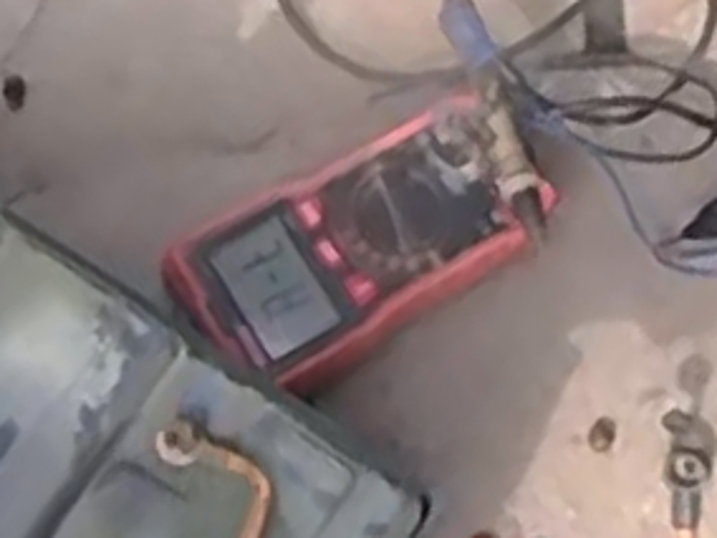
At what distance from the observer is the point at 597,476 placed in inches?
22.30

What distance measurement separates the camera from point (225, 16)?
61.9 cm

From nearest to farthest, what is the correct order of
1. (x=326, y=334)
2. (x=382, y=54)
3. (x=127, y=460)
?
(x=127, y=460) → (x=326, y=334) → (x=382, y=54)

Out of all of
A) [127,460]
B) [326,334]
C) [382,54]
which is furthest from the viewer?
[382,54]

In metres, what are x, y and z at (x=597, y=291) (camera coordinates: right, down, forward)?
(0.090, 0.008, 0.584)

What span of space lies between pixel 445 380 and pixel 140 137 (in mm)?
153

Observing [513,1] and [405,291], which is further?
[513,1]

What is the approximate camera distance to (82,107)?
2.009 ft

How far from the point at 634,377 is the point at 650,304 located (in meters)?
0.029

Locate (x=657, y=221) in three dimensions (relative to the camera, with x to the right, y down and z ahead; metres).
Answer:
(0.115, -0.018, 0.590)

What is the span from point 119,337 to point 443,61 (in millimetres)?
233

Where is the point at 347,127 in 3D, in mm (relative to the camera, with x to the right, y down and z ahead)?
(-4, -55, 595)

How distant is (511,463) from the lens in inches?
22.35

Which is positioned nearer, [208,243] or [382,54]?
[208,243]

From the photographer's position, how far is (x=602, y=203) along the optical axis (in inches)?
23.18

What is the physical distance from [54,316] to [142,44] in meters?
0.230

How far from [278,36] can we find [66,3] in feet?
0.287

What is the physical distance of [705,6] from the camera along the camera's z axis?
0.613 m

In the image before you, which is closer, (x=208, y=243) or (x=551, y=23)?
(x=208, y=243)

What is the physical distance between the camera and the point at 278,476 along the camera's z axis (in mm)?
396

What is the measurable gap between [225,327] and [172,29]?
14.4 cm

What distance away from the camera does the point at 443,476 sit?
1.859ft

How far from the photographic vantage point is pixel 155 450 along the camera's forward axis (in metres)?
0.403
